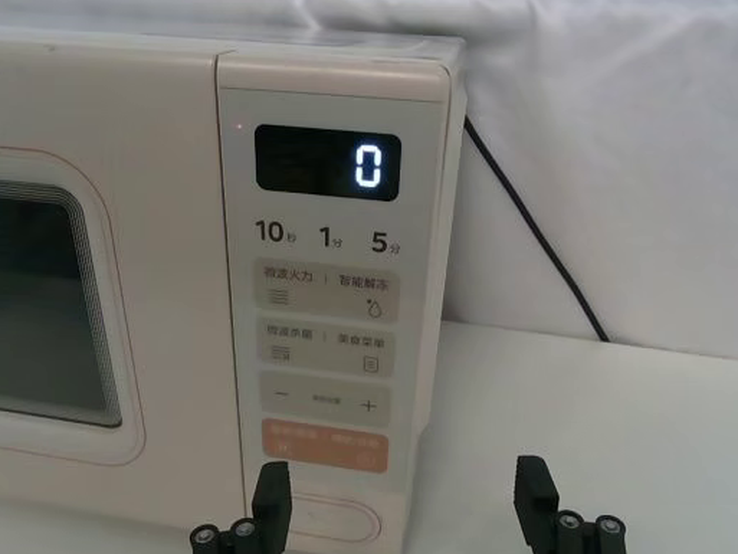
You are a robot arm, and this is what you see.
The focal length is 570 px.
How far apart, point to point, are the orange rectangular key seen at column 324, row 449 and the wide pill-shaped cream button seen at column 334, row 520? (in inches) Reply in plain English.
From the orange rectangular key to the wide pill-shaped cream button it is 1.9 inches.

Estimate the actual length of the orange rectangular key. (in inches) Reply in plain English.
Measured along its longest side, the orange rectangular key is about 2.4 inches.

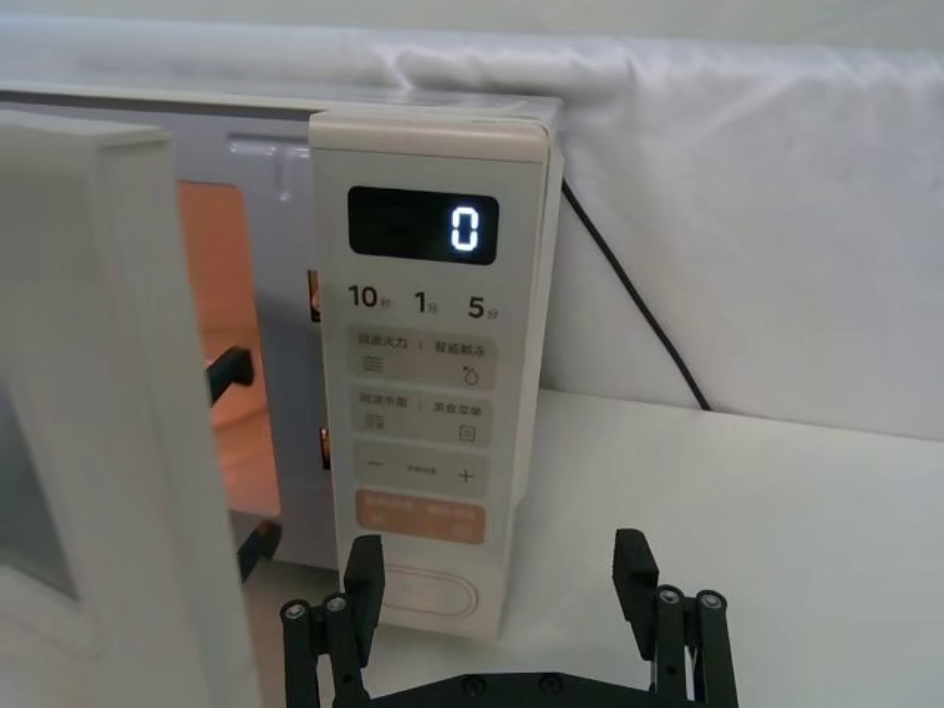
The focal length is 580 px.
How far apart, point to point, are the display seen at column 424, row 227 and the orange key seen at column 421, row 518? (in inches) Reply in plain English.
From the display to the orange key it is 5.3 inches.

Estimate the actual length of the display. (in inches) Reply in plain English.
Measured along its longest side, the display is about 2.1 inches.

